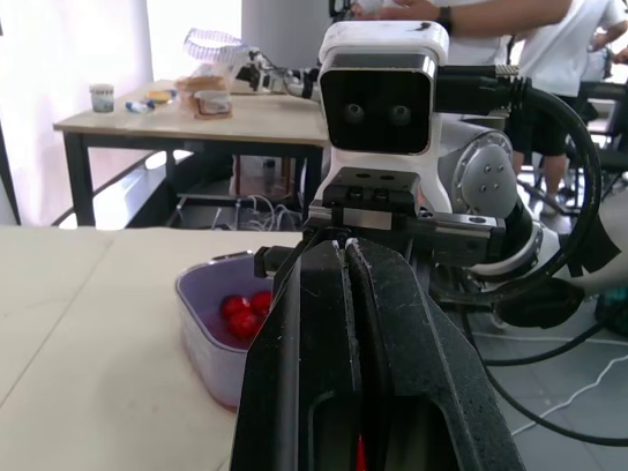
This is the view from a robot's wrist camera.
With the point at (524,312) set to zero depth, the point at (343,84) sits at -171 mm.
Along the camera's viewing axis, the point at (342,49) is 162 mm out.
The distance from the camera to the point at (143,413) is 366 mm.
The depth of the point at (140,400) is 378 mm.
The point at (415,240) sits 176 mm from the camera.
